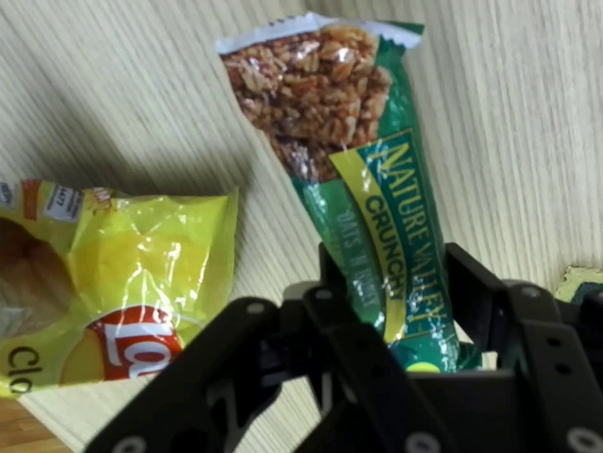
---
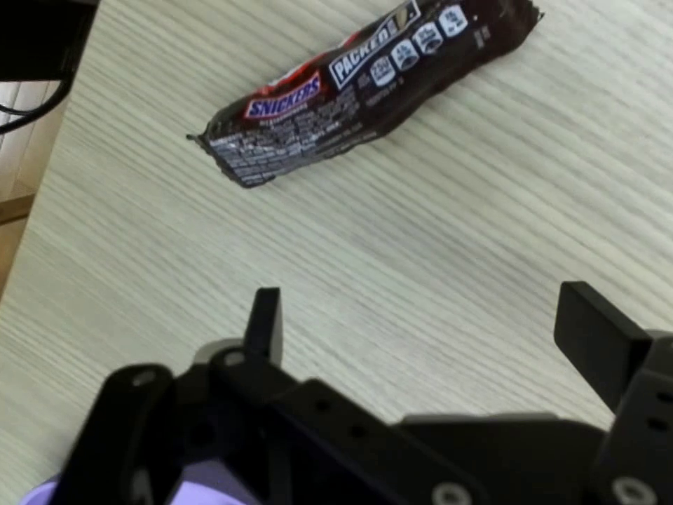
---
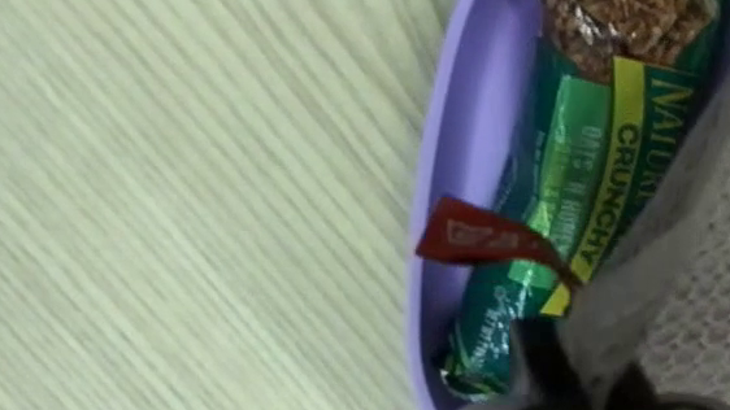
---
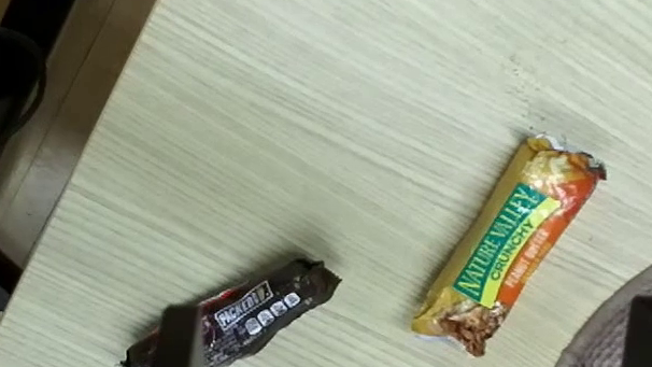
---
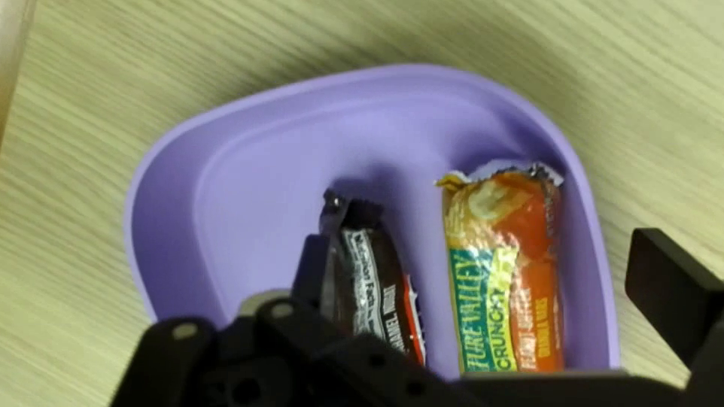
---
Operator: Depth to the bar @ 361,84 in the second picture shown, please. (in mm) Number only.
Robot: 170
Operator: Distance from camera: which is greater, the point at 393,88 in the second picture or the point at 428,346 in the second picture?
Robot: point at 428,346 in the second picture
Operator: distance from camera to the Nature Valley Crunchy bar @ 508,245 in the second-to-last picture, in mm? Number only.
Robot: 416
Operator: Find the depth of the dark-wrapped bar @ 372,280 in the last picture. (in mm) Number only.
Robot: 206
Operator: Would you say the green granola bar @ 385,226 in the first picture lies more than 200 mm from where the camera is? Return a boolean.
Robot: false
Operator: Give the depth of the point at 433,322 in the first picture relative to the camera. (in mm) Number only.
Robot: 148
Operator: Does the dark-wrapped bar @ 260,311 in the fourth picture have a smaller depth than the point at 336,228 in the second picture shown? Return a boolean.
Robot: false
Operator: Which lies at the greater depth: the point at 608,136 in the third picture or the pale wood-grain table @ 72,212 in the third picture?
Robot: pale wood-grain table @ 72,212 in the third picture
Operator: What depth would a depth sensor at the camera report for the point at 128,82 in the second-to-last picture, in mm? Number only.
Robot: 408
